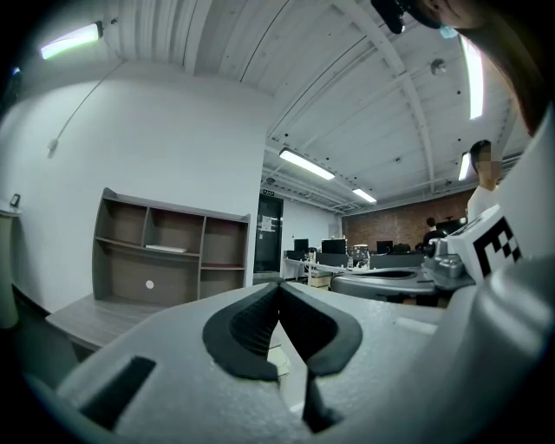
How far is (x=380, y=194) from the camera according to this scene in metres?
3.887

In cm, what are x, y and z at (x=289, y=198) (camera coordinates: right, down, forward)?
(37.9, -75.3, 459.0)

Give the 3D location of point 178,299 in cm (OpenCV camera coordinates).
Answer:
(-59.4, 47.7, 59.0)

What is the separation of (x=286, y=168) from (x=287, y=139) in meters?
0.892

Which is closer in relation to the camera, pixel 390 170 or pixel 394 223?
pixel 390 170

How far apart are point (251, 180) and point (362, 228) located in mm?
5466

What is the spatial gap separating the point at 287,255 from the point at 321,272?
1.273m

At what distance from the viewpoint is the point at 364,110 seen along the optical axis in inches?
52.19

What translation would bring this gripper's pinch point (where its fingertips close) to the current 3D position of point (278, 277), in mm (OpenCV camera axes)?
(1, 1815, 3898)

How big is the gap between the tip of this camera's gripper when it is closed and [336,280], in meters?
0.055

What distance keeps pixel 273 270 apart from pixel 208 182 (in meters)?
3.823

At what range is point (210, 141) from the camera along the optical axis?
83.3cm

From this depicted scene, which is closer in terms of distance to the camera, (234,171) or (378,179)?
(234,171)

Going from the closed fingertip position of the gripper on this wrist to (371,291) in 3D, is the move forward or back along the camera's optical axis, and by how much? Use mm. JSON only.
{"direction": "back", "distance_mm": 18}

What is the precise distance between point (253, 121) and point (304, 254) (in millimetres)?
3056

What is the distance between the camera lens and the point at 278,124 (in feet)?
5.839

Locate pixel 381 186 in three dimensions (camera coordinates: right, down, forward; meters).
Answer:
(3.159, -1.000, 3.369)

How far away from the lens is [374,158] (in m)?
2.275

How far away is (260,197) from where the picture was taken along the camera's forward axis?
4297 mm

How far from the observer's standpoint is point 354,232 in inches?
205.20

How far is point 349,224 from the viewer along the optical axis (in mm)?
5382

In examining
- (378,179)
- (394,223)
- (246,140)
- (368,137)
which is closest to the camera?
(246,140)

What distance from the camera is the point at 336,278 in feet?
0.408

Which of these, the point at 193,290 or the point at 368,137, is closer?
the point at 193,290

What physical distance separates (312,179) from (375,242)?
363.2cm

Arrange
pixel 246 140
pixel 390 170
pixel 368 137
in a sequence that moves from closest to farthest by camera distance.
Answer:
pixel 246 140
pixel 368 137
pixel 390 170

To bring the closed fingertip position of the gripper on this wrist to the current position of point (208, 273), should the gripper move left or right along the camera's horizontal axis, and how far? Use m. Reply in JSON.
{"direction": "left", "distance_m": 0.439}
